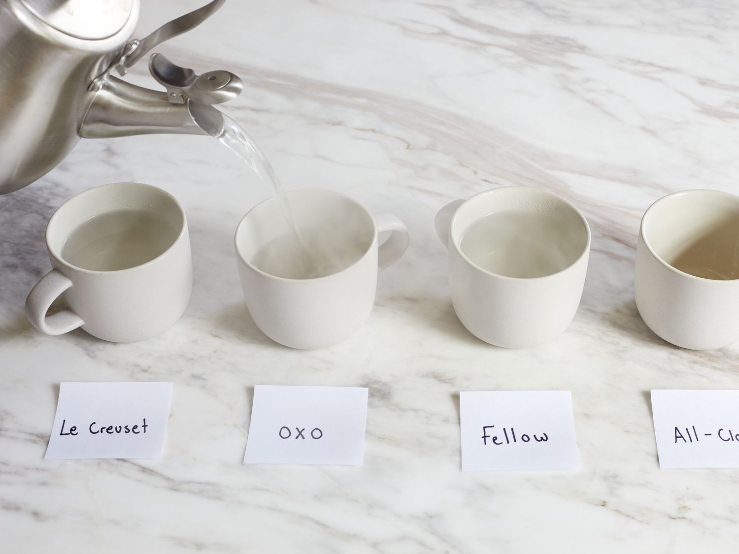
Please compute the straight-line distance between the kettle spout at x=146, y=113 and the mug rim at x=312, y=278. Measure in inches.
6 inches
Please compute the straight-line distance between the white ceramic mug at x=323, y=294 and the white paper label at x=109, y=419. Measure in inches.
6 inches
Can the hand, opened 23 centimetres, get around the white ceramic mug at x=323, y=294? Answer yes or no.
yes
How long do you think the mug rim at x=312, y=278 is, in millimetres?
87 millimetres
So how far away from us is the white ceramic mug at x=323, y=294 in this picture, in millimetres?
680 millimetres
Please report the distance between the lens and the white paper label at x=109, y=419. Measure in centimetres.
70 centimetres
